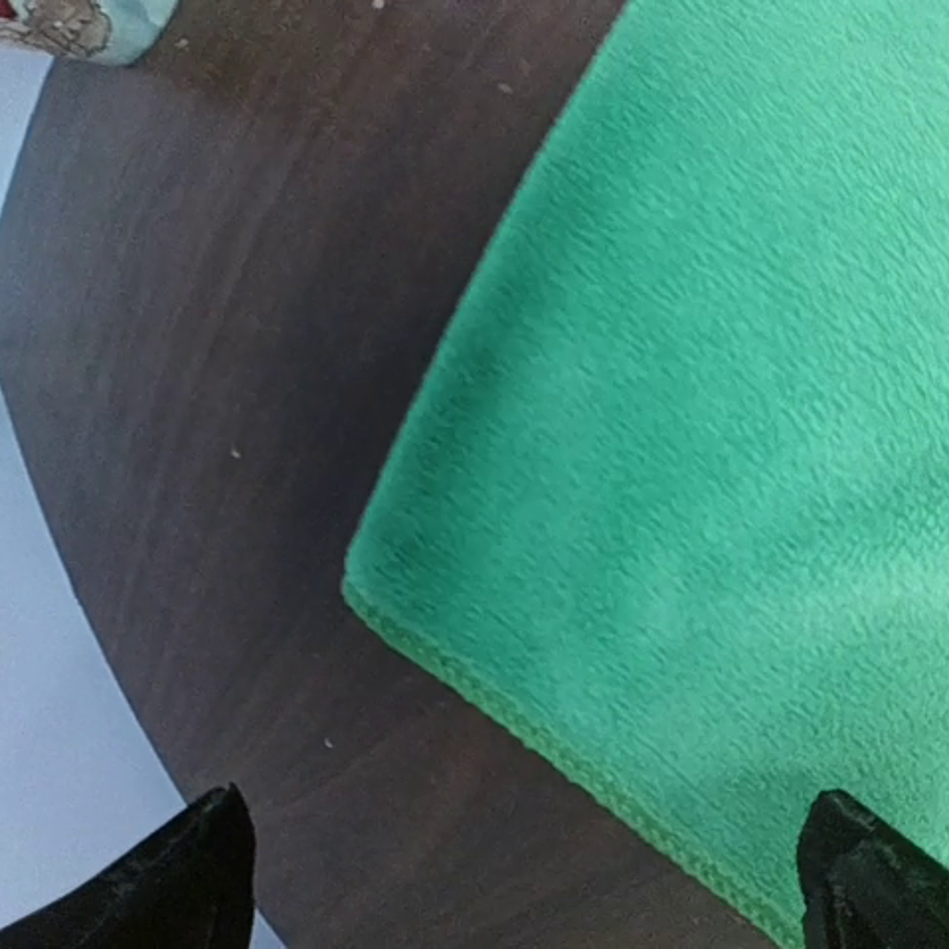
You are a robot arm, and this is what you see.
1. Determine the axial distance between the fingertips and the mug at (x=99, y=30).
The mug at (x=99, y=30) is 17.1 cm ahead.
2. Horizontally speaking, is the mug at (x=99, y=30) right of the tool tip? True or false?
false
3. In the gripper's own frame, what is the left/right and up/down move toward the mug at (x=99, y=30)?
It's 16.5 cm left and 17.7 cm up.
